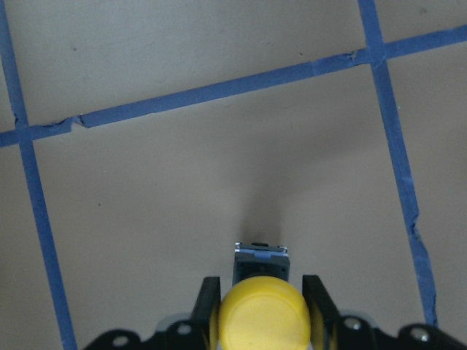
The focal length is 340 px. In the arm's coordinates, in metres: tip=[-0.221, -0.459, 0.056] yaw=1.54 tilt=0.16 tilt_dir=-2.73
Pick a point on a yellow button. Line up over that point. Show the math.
Yellow button: pixel (263, 313)
Spot straight below the gripper: (259, 297)
Offset right in the picture ≈ 0.001 m
Offset up in the picture ≈ -0.001 m
Picture right, in the arm's axes = (cos(yaw), sin(yaw)) = (cos(1.54), sin(1.54)) = (0.031, 1.000)
Picture up, in the arm's axes = (-sin(yaw), cos(yaw)) = (-1.000, 0.031)
Move = offset right × picture right + offset up × picture up = 0.001 × (0.031, 1.000) + (-0.001) × (-1.000, 0.031) = (0.001, 0.001) m
Target = tip + move = (-0.221, -0.459) + (0.001, 0.001) = (-0.220, -0.458) m
Distance to move = √(0.001² + 0.001²) = 0.001 m
Already lined up (within 0.02 m)? 0.001 < 0.02, so yes
